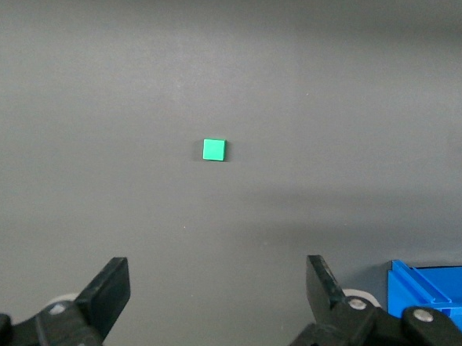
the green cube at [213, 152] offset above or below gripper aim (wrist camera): up: 5 centimeters
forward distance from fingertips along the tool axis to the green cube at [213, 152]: 38 centimeters
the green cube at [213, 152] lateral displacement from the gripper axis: left: 3 centimeters
